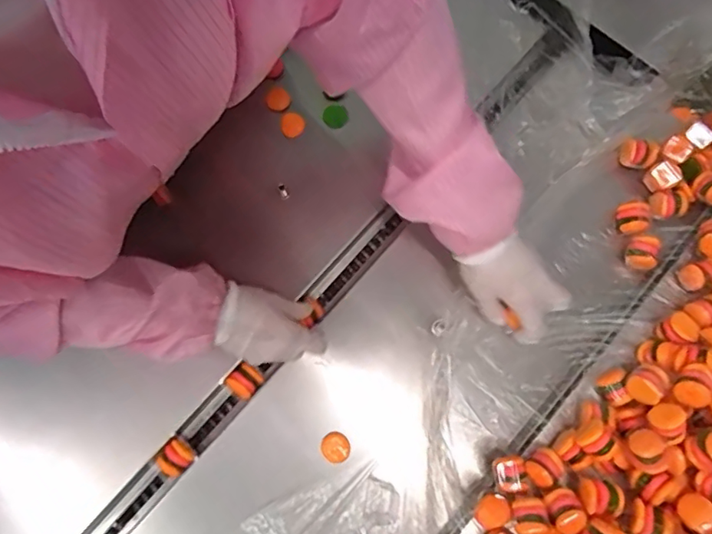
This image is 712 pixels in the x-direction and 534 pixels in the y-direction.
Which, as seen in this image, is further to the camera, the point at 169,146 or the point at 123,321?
the point at 123,321

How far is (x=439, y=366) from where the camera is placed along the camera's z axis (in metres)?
0.533

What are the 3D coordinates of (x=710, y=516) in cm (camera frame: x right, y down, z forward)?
(29.6, 20.9, 44.0)

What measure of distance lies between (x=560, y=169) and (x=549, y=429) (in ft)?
0.918

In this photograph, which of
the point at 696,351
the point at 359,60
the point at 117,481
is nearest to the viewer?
the point at 359,60

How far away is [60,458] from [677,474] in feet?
3.108

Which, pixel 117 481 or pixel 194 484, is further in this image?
pixel 117 481

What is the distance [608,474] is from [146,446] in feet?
2.875

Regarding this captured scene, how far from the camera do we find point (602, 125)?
589mm

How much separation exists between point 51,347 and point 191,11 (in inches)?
11.37

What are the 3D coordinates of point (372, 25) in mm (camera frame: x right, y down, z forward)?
(11, -160, 350)

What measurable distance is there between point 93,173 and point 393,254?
336 millimetres

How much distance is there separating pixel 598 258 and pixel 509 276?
160 millimetres

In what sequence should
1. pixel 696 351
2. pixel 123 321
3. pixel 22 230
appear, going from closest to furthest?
1. pixel 22 230
2. pixel 123 321
3. pixel 696 351

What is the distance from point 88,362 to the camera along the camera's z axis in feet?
3.569

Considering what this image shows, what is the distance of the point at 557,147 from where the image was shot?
0.591 m

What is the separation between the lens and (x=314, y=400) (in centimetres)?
54.9

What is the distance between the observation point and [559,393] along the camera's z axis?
0.526 m

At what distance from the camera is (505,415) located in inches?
21.19

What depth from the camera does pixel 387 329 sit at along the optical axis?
55.4 centimetres

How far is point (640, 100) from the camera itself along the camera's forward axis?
0.594 m

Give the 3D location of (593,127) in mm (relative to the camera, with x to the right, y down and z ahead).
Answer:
(265, -155, 588)

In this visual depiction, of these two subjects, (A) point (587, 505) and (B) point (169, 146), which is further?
(A) point (587, 505)
